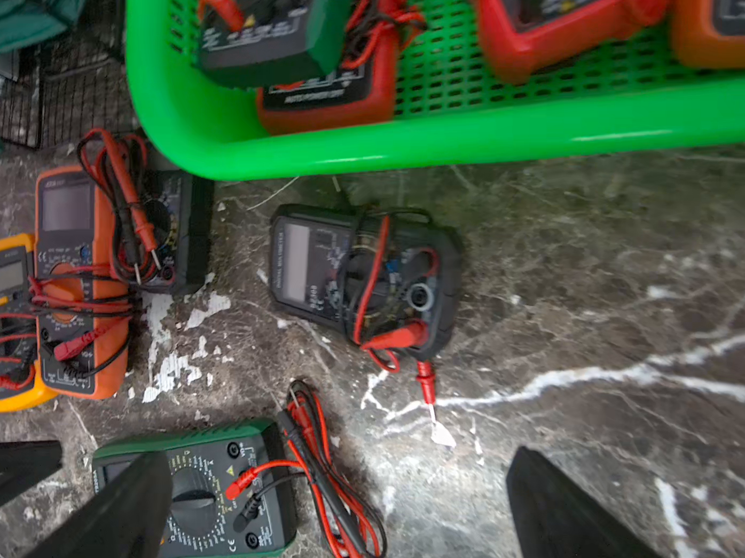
> Follow the gripper's pointing line: does it get within 2.6 centimeters of the black multimeter @ (361, 278)? (yes/no)
Yes.
> Which direction along each gripper axis, and how far, to get the fingertips on the green multimeter @ (208, 495)?
9.2 centimeters left, 15.7 centimeters down, 9.5 centimeters forward.
> How should I move — left/right, up/down — so the gripper aims at the green basket @ (439, 140)?
3.6 centimeters right, 6.8 centimeters up.
> Should the hand be moved left or right to match up with the orange multimeter @ (73, 291)?
Left.
